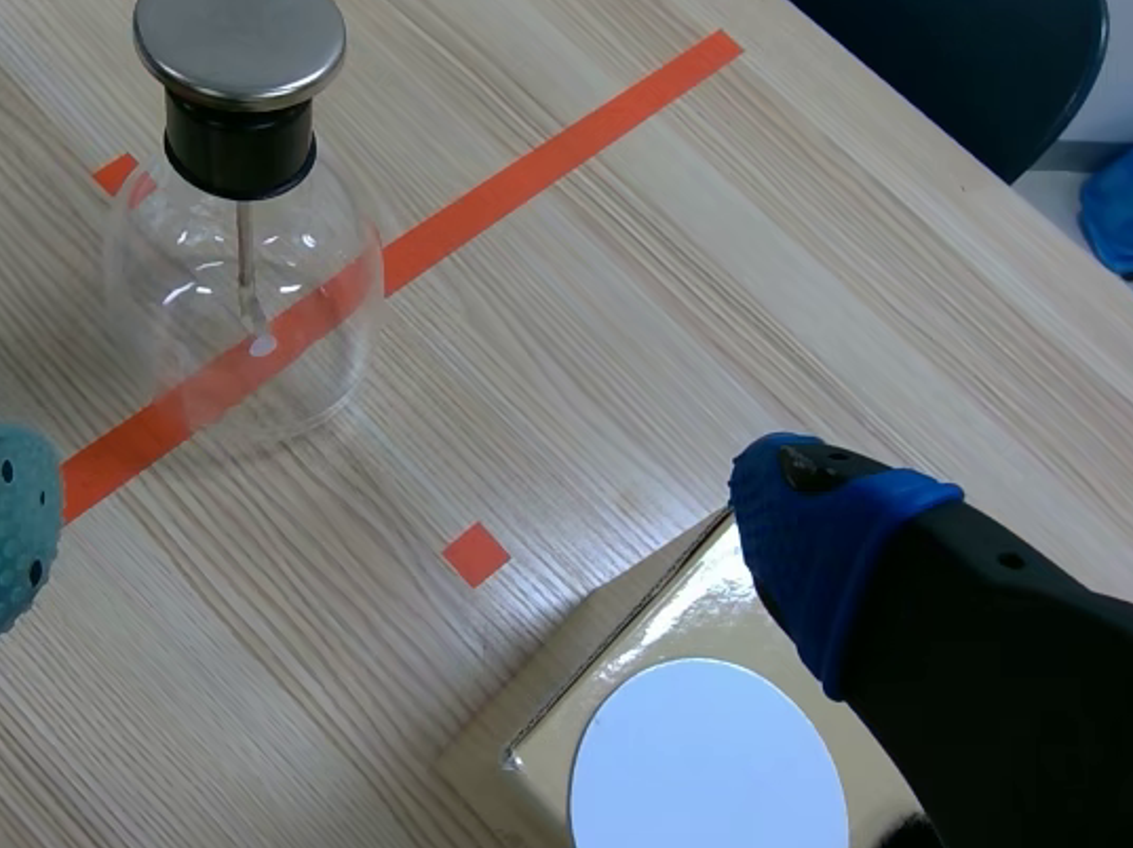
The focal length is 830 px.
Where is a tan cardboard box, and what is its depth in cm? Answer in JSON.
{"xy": [686, 604], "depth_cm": 21.3}
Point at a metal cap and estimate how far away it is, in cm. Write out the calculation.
Location: (237, 30)
Edge pixels: (133, 33), (344, 33)
Span in the image = 344 - 133 = 211 px
True span ≈ 4.8 cm
Depth = focal length * true span / span in the image = 830 * 4.8 / 211 = 18.9 cm
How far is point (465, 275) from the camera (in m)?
0.365
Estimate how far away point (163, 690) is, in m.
0.274
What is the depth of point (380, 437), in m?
0.327
